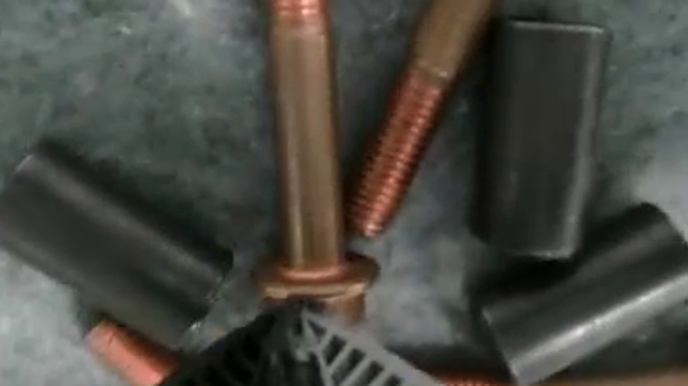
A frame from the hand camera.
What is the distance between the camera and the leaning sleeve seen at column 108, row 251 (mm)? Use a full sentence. Measured from the camera, the leaning sleeve seen at column 108, row 251 is 124mm away.
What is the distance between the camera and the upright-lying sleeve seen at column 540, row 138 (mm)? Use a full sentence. Measured from the camera, the upright-lying sleeve seen at column 540, row 138 is 119mm away.
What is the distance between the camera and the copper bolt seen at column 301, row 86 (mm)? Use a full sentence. Measured from the camera, the copper bolt seen at column 301, row 86 is 120mm away.
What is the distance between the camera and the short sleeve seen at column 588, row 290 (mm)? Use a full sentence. Measured from the camera, the short sleeve seen at column 588, row 290 is 130mm away.
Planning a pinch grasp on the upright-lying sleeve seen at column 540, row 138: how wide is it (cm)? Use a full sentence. A gripper closing on the upright-lying sleeve seen at column 540, row 138 needs an opening of about 1.7cm.
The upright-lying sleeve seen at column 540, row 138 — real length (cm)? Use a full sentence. Physically, the upright-lying sleeve seen at column 540, row 138 is about 3.5cm in length.
